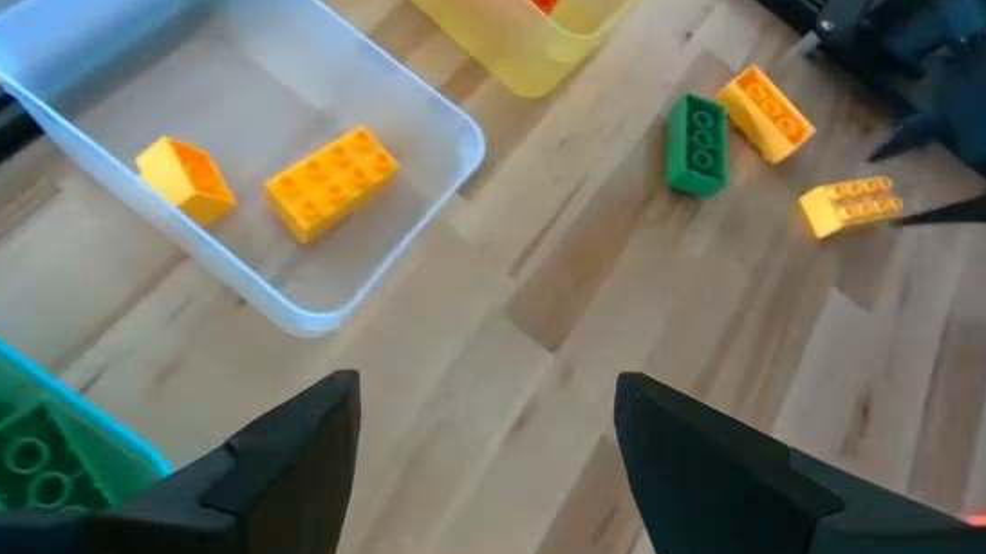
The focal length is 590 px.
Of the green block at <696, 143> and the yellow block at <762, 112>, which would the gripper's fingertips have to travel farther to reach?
The yellow block.
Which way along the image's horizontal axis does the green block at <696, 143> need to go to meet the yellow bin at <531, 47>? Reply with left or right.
Left.
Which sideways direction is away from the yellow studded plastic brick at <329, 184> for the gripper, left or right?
Right.
